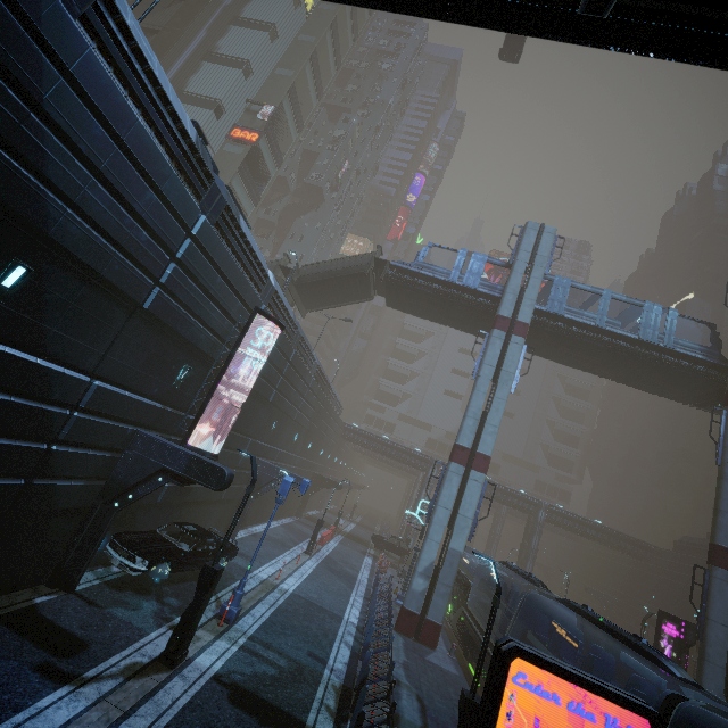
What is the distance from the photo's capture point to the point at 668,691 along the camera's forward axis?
7605 millimetres

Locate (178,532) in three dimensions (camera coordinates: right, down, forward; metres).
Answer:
(-7.62, 6.92, 14.91)

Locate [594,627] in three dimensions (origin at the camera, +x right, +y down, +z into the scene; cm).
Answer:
(1772, 2026, 2800)

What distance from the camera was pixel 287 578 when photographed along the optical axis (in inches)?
779

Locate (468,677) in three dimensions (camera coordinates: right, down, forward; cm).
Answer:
(561, 1690, 1962)

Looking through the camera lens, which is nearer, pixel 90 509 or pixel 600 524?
pixel 90 509

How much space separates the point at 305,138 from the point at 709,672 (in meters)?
68.4

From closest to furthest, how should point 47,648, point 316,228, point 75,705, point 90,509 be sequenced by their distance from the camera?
point 75,705, point 47,648, point 90,509, point 316,228

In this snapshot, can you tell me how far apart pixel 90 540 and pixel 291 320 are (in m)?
14.2

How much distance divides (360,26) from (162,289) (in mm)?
60120

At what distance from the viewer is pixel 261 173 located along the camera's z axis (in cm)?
4134

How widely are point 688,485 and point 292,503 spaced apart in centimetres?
6236

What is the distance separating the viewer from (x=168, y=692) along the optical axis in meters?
8.77

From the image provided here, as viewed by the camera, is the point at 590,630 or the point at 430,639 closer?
the point at 430,639

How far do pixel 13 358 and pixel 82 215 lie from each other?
3.50m

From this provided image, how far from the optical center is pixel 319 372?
103ft

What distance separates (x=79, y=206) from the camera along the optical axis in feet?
26.5

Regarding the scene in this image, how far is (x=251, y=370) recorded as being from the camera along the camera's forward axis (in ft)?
60.8

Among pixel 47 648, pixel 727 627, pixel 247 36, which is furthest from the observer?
pixel 247 36

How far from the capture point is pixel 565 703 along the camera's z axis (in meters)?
12.9

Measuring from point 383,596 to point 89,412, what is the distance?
18.9 metres

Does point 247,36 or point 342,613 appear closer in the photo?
point 342,613

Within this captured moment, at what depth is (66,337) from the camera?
904 cm
